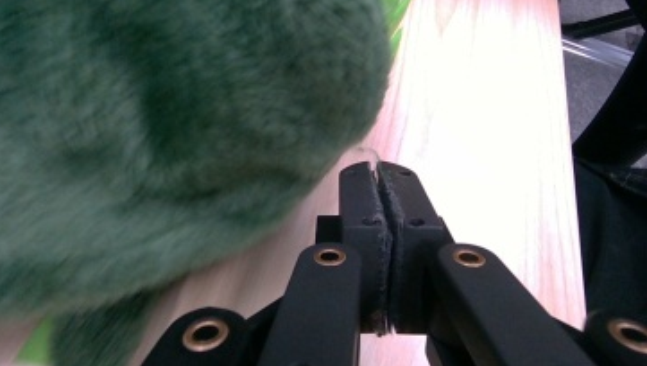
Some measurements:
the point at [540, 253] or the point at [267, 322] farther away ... The point at [540, 253].
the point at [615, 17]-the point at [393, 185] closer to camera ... The point at [393, 185].
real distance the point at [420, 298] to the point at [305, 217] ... 6.2 centimeters.
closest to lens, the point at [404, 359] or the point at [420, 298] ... The point at [420, 298].
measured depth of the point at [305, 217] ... 13.6 centimeters.
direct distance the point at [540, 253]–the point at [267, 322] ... 12.4 centimeters.
